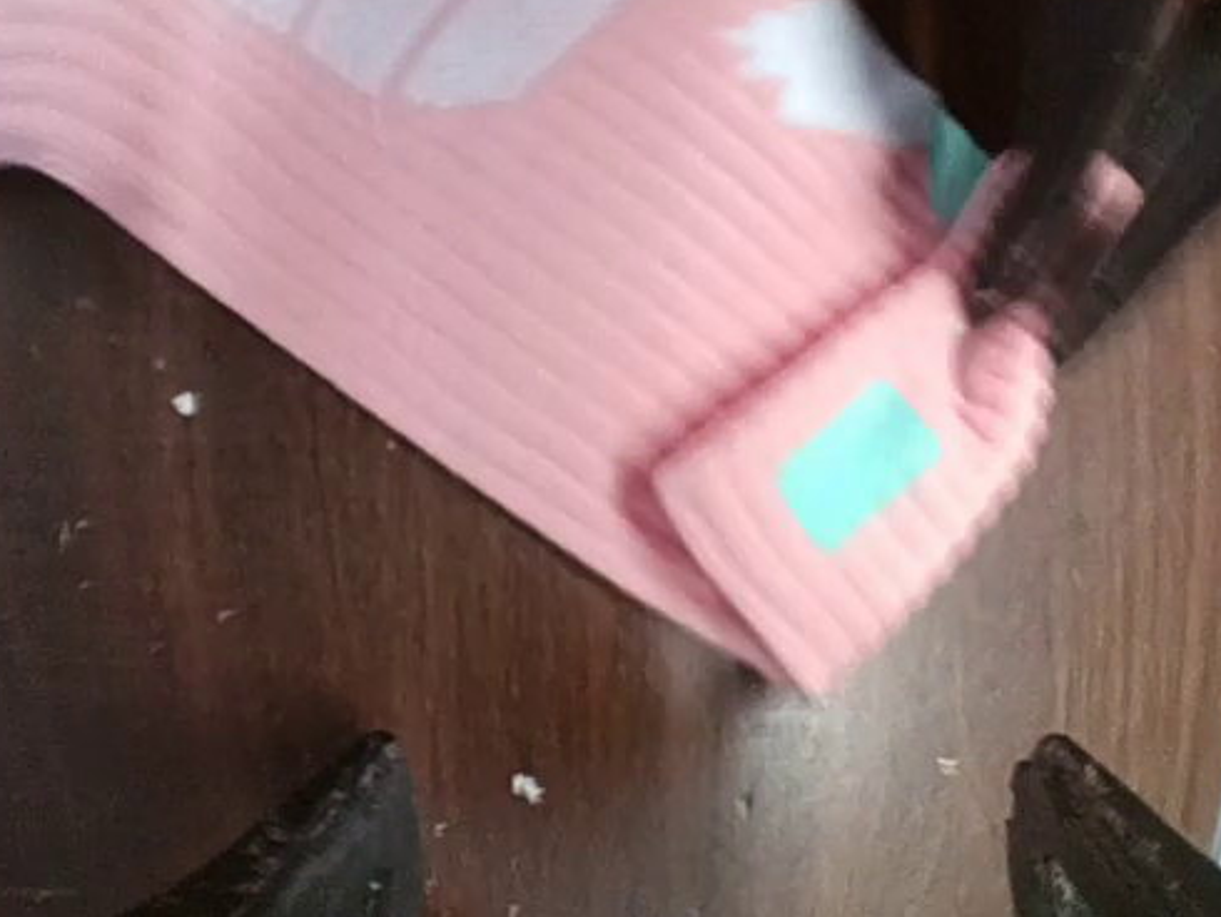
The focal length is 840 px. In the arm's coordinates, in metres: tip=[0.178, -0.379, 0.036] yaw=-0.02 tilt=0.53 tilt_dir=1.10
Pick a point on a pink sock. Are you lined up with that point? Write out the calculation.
Pink sock: at (389, 18)
Spot straight below the gripper: (674, 717)
Offset right in the picture ≈ -0.041 m
Offset up in the picture ≈ 0.097 m
Picture right, in the arm's axes = (cos(yaw), sin(yaw)) = (cos(-0.02), sin(-0.02)) = (1.000, -0.020)
Picture up, in the arm's axes = (-sin(yaw), cos(yaw)) = (0.020, 1.000)
Move = offset right · picture right + offset up · picture up = -0.041 · (1.000, -0.020) + 0.097 · (0.020, 1.000) = (-0.039, 0.098) m
Target = tip + move = (0.178, -0.379) + (-0.039, 0.098) = (0.139, -0.281) m
Distance to move = √((-0.039)² + 0.098²) = 0.105 m
Lined up (within 0.02 m)? 0.105 ≥ 0.02, so no
